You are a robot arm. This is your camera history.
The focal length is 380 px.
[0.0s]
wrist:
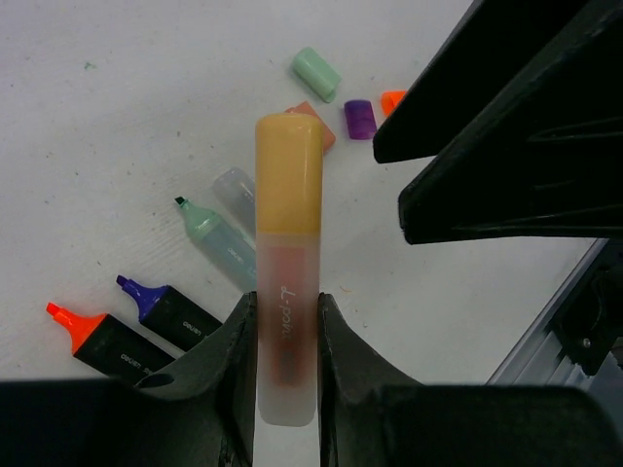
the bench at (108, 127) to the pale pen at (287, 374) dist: 204 millimetres
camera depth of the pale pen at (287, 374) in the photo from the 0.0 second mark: 141 millimetres
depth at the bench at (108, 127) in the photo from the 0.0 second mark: 245 millimetres
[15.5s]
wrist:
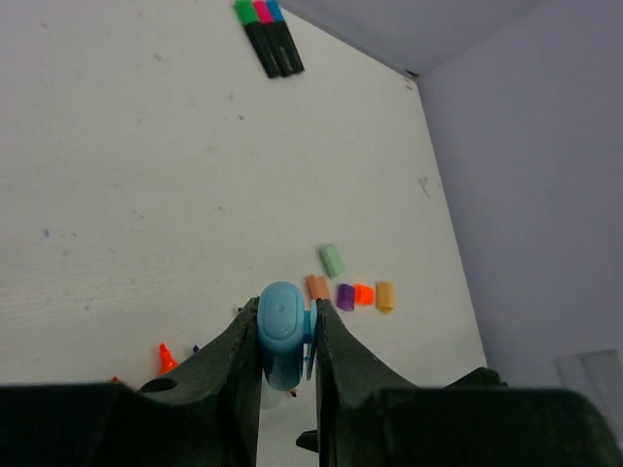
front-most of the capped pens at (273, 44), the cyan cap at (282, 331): the cyan cap
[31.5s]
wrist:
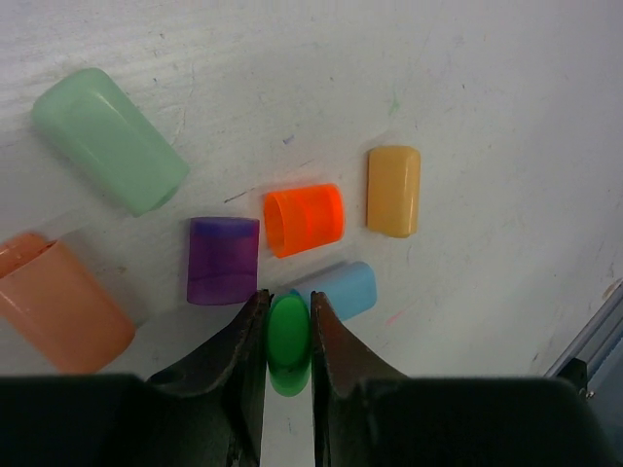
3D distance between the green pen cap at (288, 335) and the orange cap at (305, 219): 47 millimetres
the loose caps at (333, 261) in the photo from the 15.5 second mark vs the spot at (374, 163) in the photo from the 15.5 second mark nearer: the loose caps at (333, 261) in the photo from the 15.5 second mark
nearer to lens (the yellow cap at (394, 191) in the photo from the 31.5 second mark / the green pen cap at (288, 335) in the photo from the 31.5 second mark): the green pen cap
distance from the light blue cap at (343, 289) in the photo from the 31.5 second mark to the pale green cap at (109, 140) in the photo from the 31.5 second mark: 105 millimetres
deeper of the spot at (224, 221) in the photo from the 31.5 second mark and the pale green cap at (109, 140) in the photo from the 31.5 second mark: the spot at (224, 221) in the photo from the 31.5 second mark
